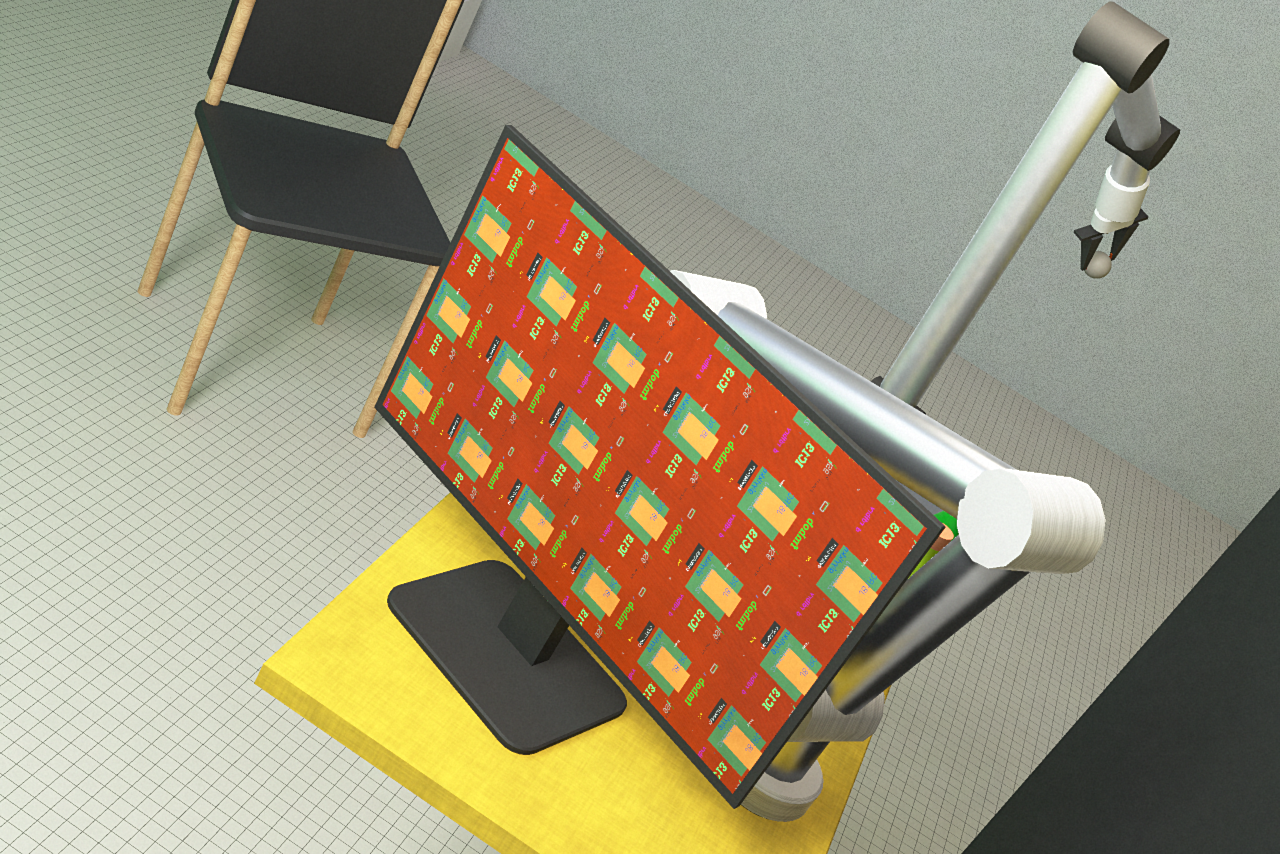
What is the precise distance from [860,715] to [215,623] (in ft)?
4.683

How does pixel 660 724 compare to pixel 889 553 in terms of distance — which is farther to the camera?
pixel 660 724

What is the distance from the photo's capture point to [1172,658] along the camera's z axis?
1.935 meters

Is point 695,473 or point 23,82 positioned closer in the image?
point 695,473

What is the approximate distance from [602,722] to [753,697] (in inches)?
8.73

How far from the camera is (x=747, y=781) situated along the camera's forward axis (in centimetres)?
134.2

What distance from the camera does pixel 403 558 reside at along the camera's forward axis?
1.560 meters

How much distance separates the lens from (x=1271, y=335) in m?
4.598

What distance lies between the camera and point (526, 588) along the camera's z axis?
1495 mm

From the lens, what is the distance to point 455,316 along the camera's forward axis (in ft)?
4.896

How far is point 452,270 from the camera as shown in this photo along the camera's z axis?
1486 mm

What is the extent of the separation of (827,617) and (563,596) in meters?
0.291

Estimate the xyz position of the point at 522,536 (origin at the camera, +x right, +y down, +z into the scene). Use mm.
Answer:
(-112, 104, 1475)

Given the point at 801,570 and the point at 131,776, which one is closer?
the point at 801,570

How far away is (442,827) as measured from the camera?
95.99 inches

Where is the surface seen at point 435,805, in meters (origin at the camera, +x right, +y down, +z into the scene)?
(-0.179, 0.331, 1.358)

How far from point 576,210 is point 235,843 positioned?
128.4cm
